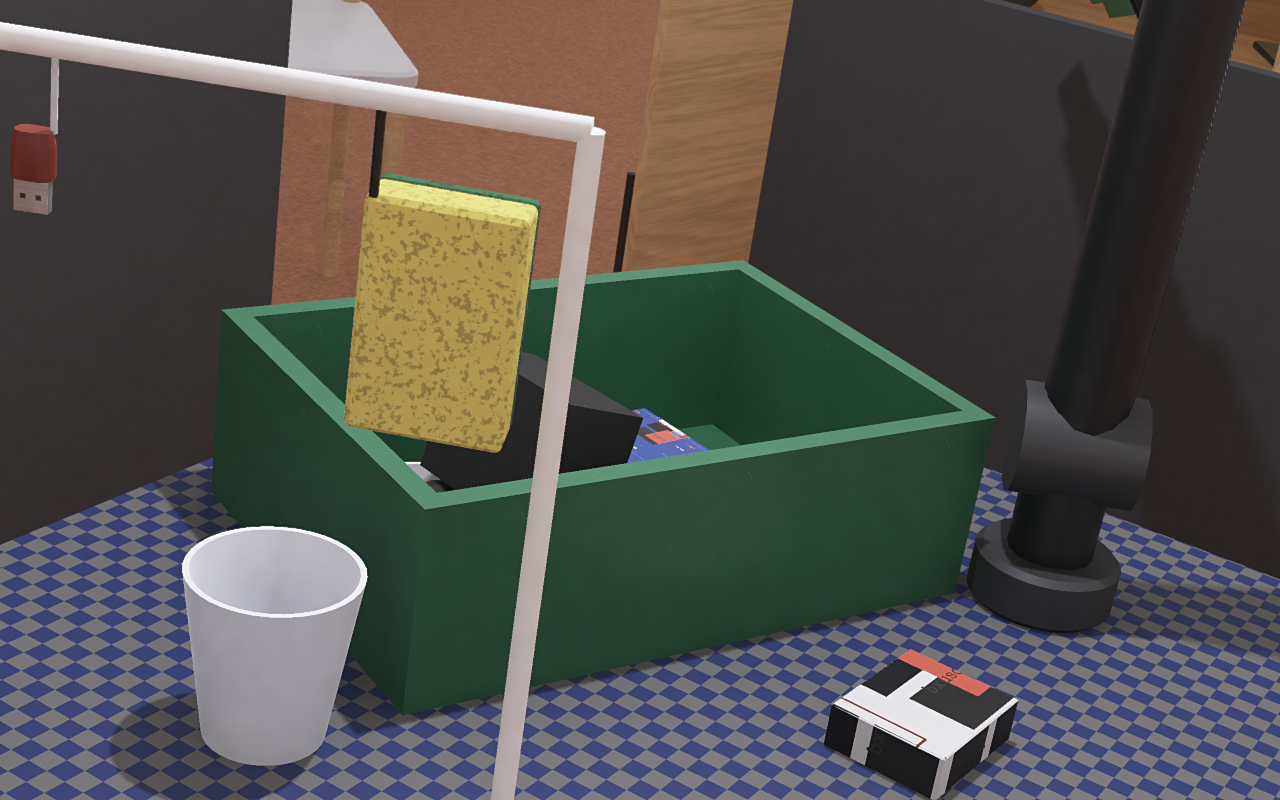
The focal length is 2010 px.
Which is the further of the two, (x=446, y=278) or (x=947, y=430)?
(x=947, y=430)

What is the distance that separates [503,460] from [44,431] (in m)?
0.61

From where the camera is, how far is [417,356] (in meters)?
0.69

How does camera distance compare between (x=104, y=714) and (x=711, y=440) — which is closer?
(x=104, y=714)

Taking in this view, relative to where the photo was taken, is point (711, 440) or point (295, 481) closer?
point (295, 481)

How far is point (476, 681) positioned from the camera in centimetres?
105.1

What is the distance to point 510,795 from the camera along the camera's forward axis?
0.76 meters

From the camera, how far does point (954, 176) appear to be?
1.71m

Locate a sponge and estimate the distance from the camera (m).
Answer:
[440, 312], 0.687 m

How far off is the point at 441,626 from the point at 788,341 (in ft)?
1.30

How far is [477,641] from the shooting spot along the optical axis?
104.0 cm

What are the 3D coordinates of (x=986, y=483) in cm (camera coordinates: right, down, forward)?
(24.0, 5.8, 139.2)

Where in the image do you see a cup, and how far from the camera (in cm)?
(264,656), 94.0 cm

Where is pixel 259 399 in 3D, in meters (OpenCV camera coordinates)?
(-0.217, 0.000, 1.144)

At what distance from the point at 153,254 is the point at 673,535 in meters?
0.71

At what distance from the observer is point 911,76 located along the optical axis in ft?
5.59

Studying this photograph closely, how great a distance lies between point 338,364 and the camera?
122.0cm

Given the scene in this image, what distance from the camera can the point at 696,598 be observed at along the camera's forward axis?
1116 mm

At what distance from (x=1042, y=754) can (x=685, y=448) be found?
0.908ft
